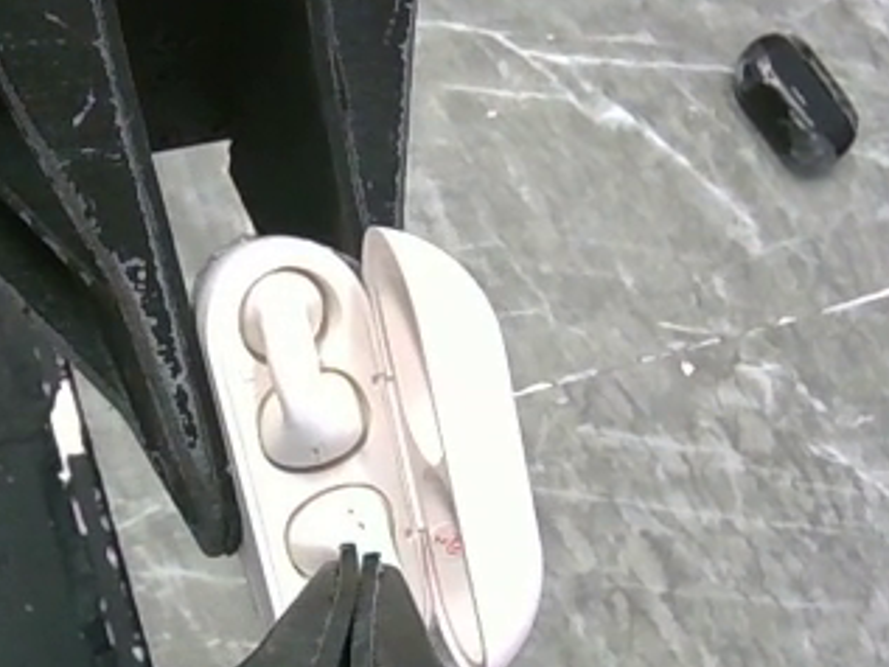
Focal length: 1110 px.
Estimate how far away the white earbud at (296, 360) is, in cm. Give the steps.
Actual span ≈ 2.7 cm
Edge pixels: (274, 272), (323, 468)
Span in pixels = √((323 - 274)² + (468 - 272)²) = 202 px
Depth = focal length · actual span / span in pixels = 1110 · 2.7 / 202 = 14.8 cm
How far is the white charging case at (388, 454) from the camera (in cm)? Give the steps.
Actual span ≈ 3.9 cm
Edge pixels: (237, 483), (518, 430)
Span in pixels = √((518 - 237)² + (483 - 430)²) = 286 px
Depth = focal length · actual span / span in pixels = 1110 · 3.9 / 286 = 15.1 cm
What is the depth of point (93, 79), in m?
0.138
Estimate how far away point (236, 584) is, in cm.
43.4
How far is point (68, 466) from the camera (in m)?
0.427
